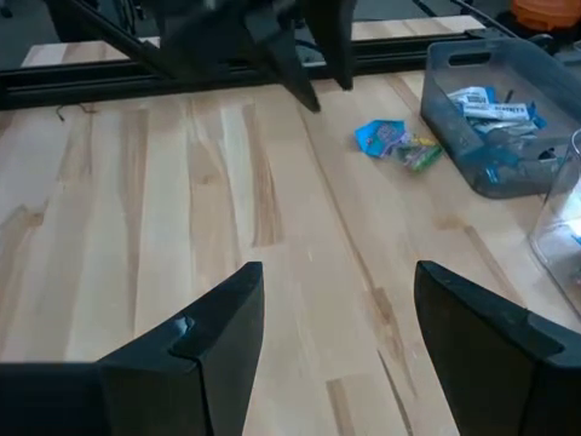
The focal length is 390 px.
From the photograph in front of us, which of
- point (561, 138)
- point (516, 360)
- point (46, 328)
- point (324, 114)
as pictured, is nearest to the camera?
point (516, 360)

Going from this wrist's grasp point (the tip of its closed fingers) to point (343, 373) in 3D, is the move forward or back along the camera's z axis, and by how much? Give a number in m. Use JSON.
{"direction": "forward", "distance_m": 0.169}

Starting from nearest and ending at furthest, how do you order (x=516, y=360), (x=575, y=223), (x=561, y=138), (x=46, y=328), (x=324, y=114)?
(x=516, y=360) → (x=46, y=328) → (x=561, y=138) → (x=575, y=223) → (x=324, y=114)

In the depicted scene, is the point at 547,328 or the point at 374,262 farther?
the point at 374,262

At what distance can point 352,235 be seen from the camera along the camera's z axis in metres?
0.363

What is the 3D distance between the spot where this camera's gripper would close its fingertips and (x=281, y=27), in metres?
0.208

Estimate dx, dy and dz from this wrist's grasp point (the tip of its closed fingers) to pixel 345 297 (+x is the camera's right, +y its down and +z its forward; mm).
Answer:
(28, 47, 211)

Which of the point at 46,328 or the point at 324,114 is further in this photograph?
the point at 324,114

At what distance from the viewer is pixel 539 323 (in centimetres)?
6.8

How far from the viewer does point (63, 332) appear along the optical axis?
0.303 m

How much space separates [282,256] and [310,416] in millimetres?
133

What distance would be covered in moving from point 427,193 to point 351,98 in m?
0.192

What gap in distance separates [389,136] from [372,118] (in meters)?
0.057

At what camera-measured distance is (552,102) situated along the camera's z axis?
0.446m

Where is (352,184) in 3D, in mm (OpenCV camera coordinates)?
(66, -35, 410)

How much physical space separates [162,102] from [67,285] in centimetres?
28.0

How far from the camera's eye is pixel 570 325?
0.297 m

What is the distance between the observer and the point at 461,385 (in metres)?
0.080

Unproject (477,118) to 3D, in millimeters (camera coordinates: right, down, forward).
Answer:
(221, -118, 451)

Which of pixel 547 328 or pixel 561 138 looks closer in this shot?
pixel 547 328

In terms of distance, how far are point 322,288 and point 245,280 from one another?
241mm

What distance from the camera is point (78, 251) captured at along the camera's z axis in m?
0.355

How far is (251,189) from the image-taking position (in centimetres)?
40.6

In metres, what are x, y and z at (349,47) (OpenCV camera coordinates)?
(0.045, -0.130, 0.298)

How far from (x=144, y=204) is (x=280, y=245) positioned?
0.471 ft

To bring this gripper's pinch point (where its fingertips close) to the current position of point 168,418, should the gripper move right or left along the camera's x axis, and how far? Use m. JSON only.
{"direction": "left", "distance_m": 0.031}

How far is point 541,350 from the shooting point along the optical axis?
6.0 centimetres
